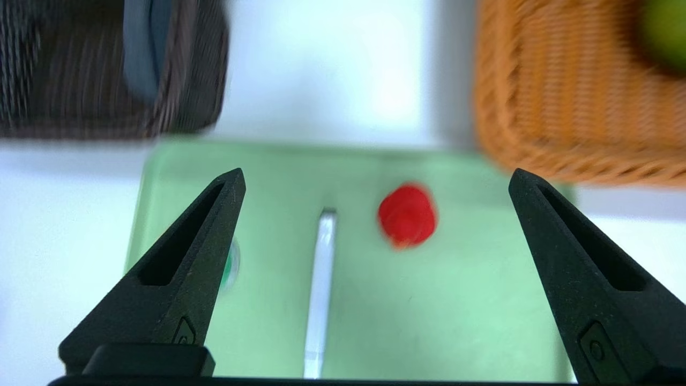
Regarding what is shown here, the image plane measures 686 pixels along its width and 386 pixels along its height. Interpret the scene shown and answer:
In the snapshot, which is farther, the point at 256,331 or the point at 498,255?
the point at 256,331

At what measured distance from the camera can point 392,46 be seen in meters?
0.324

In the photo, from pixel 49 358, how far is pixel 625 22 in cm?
59.7

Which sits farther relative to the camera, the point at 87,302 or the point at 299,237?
the point at 87,302

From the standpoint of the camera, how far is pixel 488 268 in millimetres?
273

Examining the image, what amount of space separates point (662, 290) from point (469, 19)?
1.003 ft

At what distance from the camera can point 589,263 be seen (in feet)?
0.247

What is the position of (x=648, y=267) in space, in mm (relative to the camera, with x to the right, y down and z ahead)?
(223, 53, 254)

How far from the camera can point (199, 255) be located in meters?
0.082

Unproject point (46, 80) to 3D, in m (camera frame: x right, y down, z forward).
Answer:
(-0.340, -0.130, 0.391)

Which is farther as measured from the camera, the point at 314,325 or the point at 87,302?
the point at 87,302

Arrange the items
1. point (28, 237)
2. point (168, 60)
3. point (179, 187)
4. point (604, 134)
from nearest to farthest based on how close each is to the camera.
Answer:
point (168, 60) → point (604, 134) → point (179, 187) → point (28, 237)

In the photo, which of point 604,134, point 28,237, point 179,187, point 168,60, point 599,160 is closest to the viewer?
point 599,160

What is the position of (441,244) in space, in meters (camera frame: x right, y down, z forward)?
(0.078, 0.040, 0.283)

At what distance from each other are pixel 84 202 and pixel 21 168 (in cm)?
10.1

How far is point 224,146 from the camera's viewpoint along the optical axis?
0.337 m

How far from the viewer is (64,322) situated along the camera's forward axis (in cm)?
34.3

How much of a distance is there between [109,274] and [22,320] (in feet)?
0.356

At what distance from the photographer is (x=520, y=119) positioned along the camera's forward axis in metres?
0.276

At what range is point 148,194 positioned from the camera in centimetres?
34.5

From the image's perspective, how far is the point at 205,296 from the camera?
0.280 feet

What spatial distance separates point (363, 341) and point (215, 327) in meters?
0.134

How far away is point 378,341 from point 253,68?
11.12 inches
